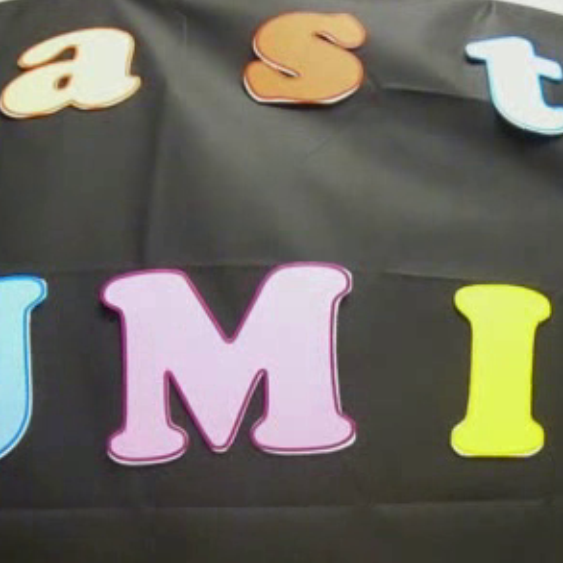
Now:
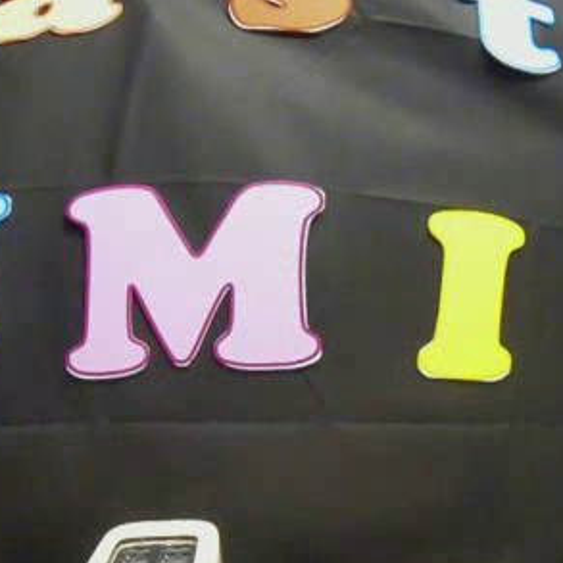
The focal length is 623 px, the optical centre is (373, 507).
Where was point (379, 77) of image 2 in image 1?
[396, 148]
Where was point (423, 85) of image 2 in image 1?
[440, 154]
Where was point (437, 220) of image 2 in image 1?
[463, 295]
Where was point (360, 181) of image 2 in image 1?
[385, 259]
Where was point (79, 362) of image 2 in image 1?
[120, 448]
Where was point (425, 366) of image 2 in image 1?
[459, 444]
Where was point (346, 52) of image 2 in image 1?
[363, 123]
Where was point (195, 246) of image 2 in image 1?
[227, 332]
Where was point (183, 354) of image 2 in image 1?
[221, 440]
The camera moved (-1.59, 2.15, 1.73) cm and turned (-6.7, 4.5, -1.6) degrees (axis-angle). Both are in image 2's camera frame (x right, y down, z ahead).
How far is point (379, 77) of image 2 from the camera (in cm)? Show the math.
In image 1: (396, 148)
Lens distortion: too large to triangulate
Depth ≈ 73.0 cm
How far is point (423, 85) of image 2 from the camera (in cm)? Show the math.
In image 1: (440, 154)
Lens distortion: too large to triangulate
Depth ≈ 75.2 cm
